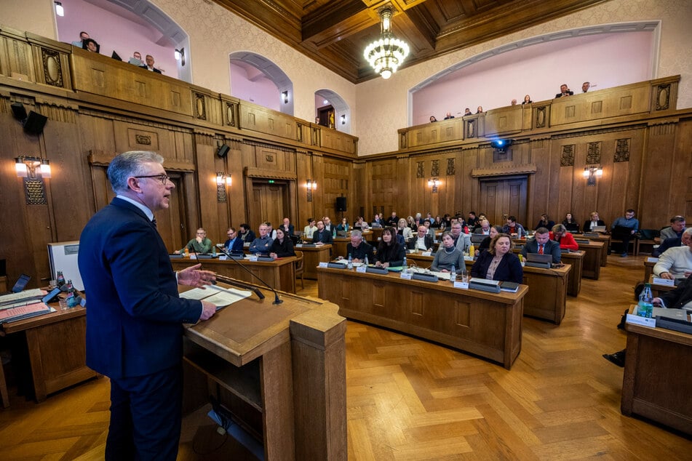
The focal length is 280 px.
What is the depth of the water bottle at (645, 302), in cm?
224.2
